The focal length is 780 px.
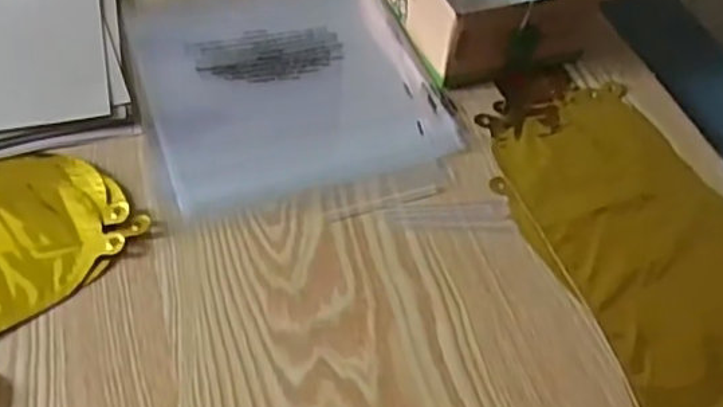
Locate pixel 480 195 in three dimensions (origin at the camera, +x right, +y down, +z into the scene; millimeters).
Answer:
(81, -6, 535)

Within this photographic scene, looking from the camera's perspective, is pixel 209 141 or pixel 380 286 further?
pixel 209 141

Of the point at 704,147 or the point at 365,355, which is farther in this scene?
the point at 704,147

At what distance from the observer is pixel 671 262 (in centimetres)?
50.1

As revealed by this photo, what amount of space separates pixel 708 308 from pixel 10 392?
1.328ft

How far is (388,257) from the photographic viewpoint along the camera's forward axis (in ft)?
1.636

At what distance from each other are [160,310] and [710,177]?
38.4 centimetres

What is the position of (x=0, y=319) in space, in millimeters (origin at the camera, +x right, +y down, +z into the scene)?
(-209, 67, 451)

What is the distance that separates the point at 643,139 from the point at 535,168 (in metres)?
0.086

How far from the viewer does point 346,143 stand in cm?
56.1

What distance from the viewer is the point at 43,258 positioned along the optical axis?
18.81 inches

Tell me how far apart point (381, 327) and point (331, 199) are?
102 mm

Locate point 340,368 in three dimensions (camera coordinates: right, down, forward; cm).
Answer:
(-1.2, 9.3, 44.4)

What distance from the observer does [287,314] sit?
46.5 cm

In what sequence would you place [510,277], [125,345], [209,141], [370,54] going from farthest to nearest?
[370,54] > [209,141] > [510,277] > [125,345]

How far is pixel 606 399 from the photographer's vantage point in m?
0.439

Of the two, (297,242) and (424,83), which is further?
(424,83)

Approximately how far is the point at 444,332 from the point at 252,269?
4.86 inches

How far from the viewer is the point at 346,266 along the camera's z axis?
0.492m

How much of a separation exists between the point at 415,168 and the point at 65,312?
246 mm

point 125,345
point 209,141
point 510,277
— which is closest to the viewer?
point 125,345

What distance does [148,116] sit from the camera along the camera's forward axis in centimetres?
56.4

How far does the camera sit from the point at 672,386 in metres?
0.444
